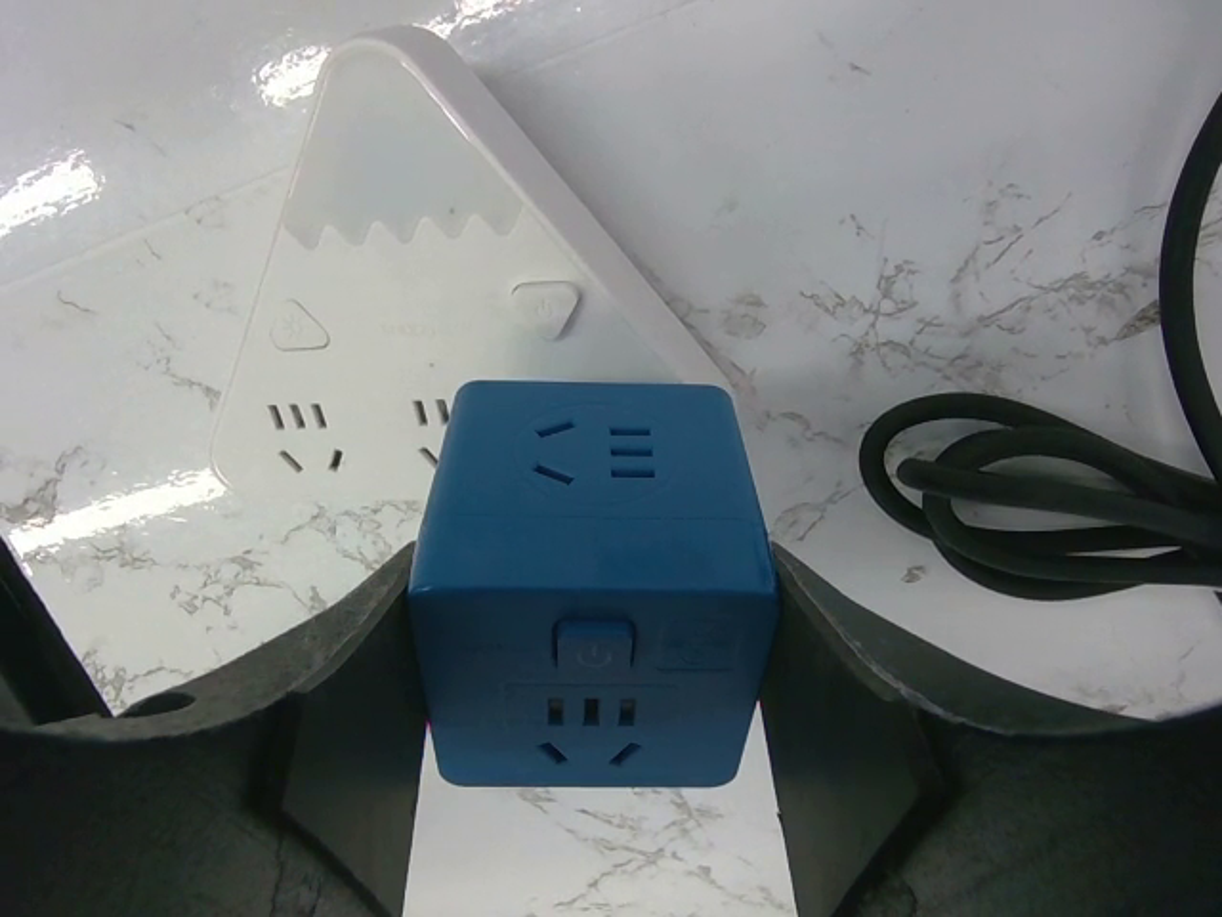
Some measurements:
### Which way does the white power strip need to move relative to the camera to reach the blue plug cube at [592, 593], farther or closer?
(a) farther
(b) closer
b

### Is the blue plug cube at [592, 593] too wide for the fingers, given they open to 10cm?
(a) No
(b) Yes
a

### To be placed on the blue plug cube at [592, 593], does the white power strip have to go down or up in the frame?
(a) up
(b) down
b

